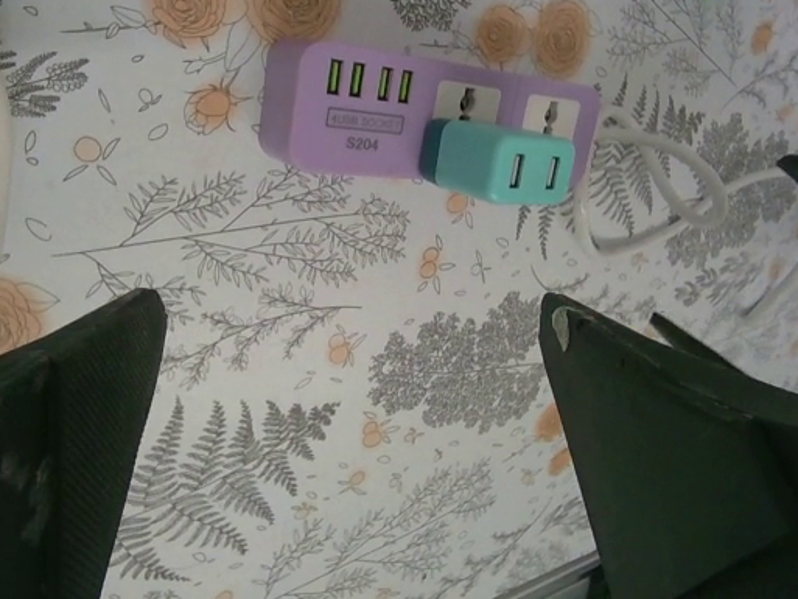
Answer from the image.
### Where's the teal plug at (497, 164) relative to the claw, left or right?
right

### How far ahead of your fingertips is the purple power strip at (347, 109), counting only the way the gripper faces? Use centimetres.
around 10.0 centimetres

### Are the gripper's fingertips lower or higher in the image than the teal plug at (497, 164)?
lower

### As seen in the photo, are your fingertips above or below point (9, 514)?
above

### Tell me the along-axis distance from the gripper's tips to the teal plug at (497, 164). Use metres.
around 0.073 metres

